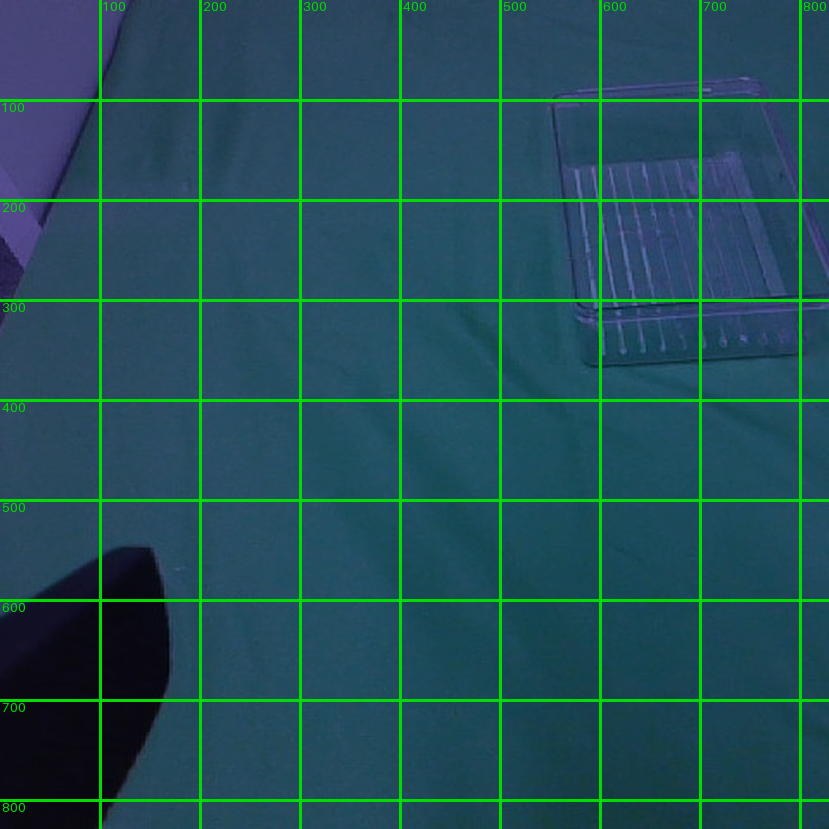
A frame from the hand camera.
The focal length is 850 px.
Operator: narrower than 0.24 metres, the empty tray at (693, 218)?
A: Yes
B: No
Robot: A
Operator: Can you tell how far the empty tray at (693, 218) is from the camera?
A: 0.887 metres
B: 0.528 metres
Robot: B
